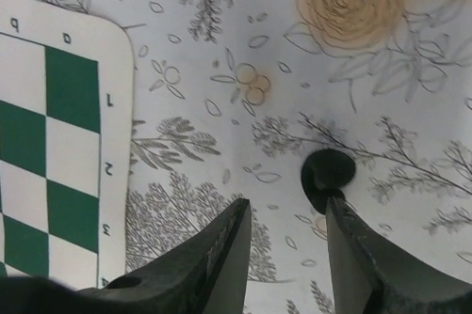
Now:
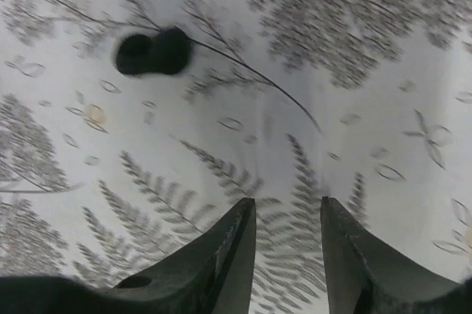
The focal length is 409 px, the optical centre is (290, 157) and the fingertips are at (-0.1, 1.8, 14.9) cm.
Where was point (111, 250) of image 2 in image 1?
out of view
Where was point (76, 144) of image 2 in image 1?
[296, 246]
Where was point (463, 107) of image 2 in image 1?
out of view
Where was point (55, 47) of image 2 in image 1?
[297, 162]
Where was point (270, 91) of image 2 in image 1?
out of view
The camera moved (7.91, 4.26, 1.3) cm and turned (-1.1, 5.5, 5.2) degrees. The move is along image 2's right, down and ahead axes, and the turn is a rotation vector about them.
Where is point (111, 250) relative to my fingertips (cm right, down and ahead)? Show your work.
Same point in image 1: out of view, so can't triangulate
Depth ~ 18.7 cm
Right of the camera = (x - centre x) * depth / focal length = (111 - 290) * 18.7 / 409 = -8.2 cm
Down from the camera = (y - centre y) * depth / focal length = (250 - 157) * 18.7 / 409 = 4.3 cm
From the fingertips = (right, down, depth) - fingertips = (-8.2, 4.3, 18.7) - (-0.1, 1.8, 14.9) = (-8.1, 2.5, 3.8) cm
Between the fingers? no
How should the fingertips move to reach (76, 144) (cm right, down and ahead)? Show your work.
Same point in image 1: (296, 246)
Lens distortion: small
Without the rotation = (296, 246) rotated by (1.1, -5.5, -5.2) degrees = (264, 239)
Parallax in x = 264 - 76 = 188 px
Pixels from centre = 264 - 290 = -26 px
Depth = (focal length * move right - pixels from centre * move ahead) / parallax = (409 * 7.91 - (-26) * 1.3) / 188 = (3235.19 - (-33.8)) / 188 = 3268.99 / 188 = 17.4 cm
Right of the camera = (x - centre x) * depth / focal length = (76 - 290) * 17.4 / 409 = -9.1 cm
Down from the camera = (y - centre y) * depth / focal length = (144 - 157) * 17.4 / 409 = -0.6 cm
From the fingertips = (right, down, depth) - fingertips = (-9.1, -0.6, 17.4) - (-0.1, 1.8, 14.9) = (-9.0, -2.4, 2.5) cm
Between the fingers? no
